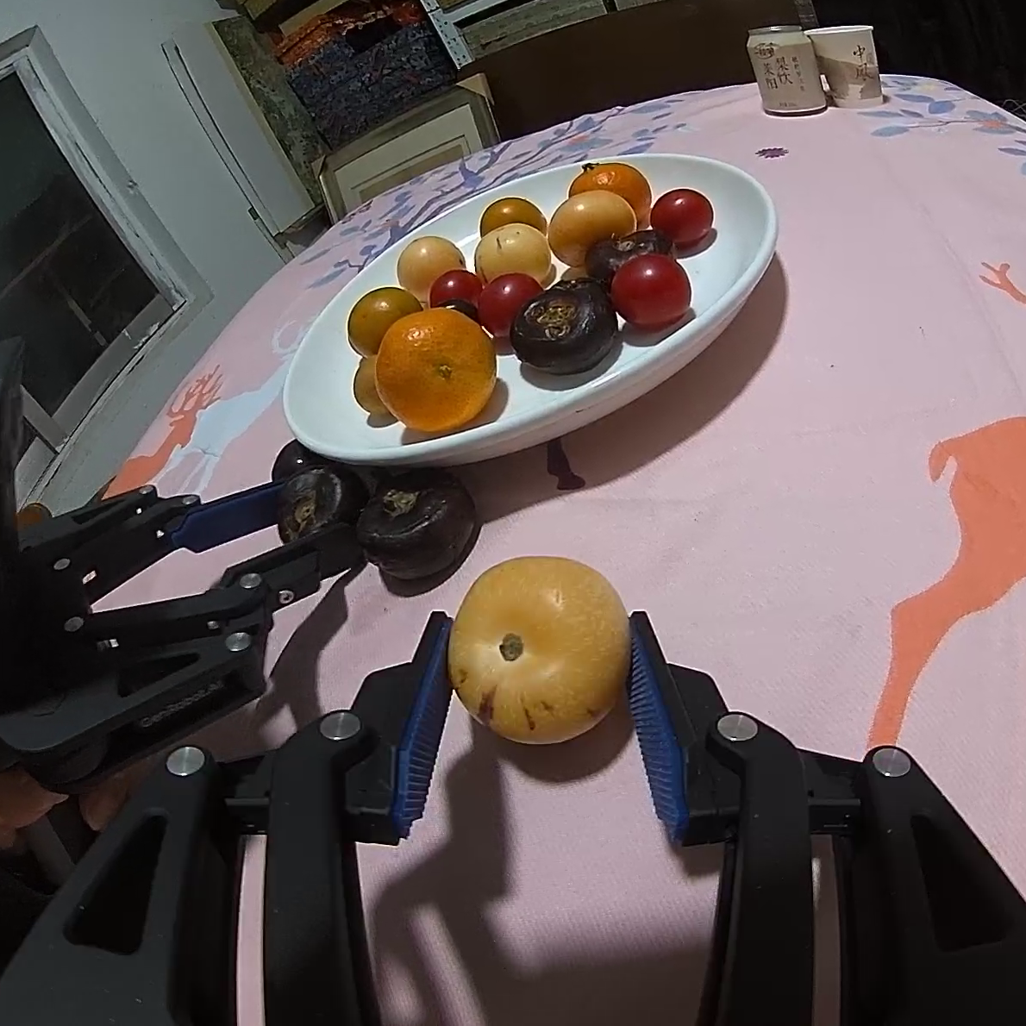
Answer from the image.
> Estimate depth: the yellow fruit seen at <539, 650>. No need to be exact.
0.10 m
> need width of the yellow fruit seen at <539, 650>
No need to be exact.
0.04 m
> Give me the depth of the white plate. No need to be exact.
0.24 m
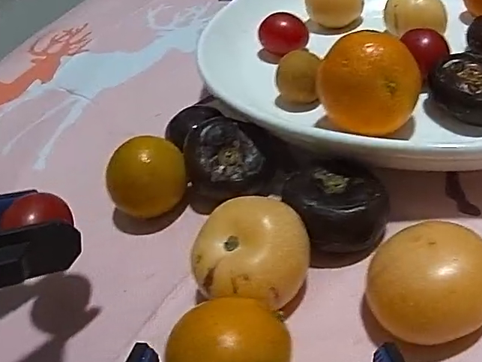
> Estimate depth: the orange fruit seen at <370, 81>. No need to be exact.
0.18 m
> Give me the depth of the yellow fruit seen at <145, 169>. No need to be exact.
0.19 m
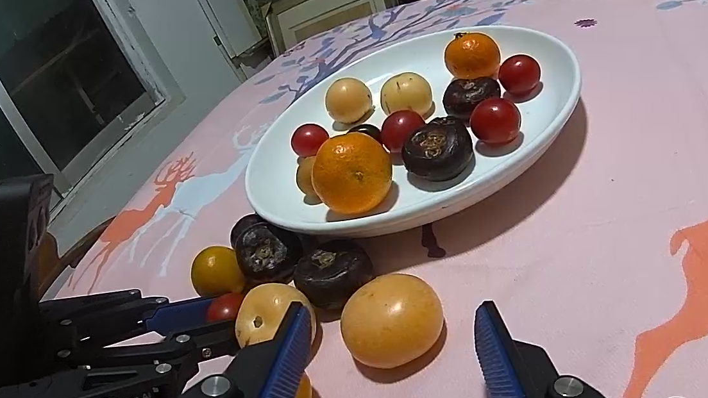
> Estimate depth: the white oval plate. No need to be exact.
0.29 m
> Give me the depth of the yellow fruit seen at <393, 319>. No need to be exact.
0.15 m
